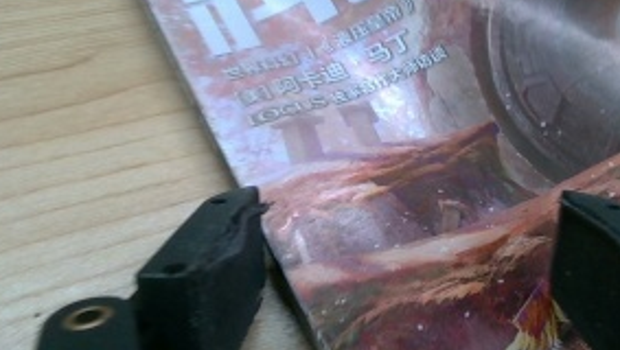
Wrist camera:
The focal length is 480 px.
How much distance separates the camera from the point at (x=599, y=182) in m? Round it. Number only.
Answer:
0.11
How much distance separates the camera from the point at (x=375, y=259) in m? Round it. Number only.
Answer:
0.09
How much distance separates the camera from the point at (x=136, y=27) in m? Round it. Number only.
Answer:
0.15
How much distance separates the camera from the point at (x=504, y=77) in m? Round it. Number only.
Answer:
0.13
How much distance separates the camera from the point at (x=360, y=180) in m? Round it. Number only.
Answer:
0.10
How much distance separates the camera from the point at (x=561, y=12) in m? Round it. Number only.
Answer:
0.13
